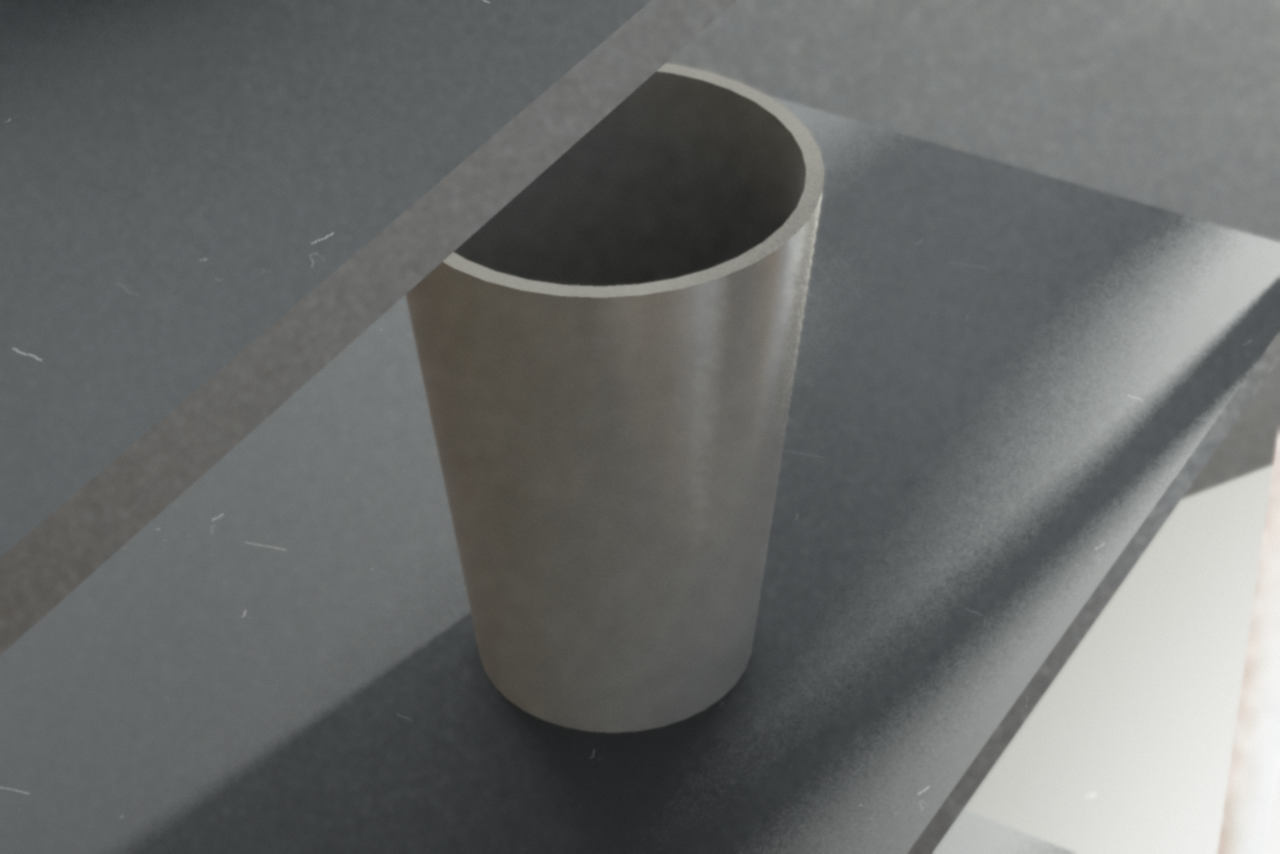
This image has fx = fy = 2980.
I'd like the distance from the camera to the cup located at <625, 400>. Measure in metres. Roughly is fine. about 0.48 metres
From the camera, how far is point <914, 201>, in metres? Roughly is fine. about 0.67 metres
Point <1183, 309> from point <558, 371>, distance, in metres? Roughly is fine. about 0.21 metres
